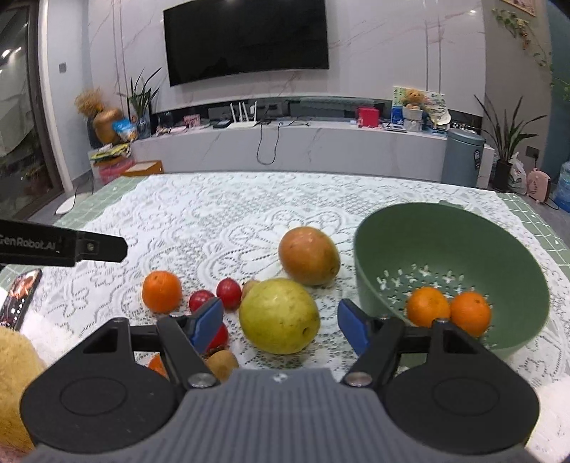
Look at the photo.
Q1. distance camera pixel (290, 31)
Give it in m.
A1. 1.369m

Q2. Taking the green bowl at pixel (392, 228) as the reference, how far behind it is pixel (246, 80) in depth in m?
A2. 1.425m

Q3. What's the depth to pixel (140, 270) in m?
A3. 0.330m

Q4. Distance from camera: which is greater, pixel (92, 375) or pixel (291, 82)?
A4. pixel (291, 82)

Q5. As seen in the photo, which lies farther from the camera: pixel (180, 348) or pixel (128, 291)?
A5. pixel (128, 291)

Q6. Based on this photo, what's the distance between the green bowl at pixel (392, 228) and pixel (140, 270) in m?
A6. 0.322m

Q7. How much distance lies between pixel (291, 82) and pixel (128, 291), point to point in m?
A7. 1.822m

